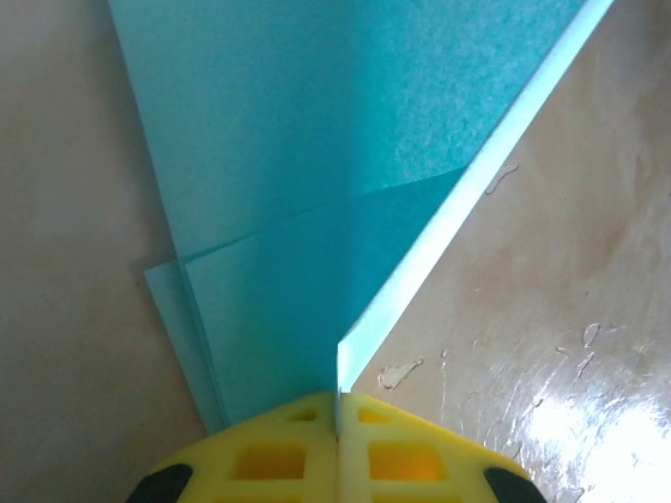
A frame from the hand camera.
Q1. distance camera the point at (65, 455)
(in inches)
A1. Looks like 2.7in.

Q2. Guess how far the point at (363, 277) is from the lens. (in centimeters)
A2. Its depth is about 9.7cm.

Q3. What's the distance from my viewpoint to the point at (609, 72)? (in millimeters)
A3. Somewhere near 139mm.

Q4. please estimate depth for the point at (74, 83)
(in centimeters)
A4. Its depth is about 6.4cm.

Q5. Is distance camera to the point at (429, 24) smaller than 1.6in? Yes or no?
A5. No.

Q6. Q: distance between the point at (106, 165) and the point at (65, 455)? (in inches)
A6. Around 1.7in, point to point.

